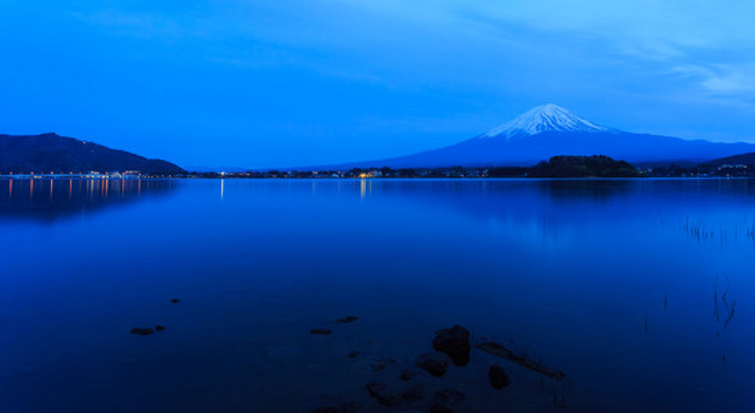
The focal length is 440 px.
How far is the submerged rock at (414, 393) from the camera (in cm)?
576.6
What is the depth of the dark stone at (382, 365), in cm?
668.4
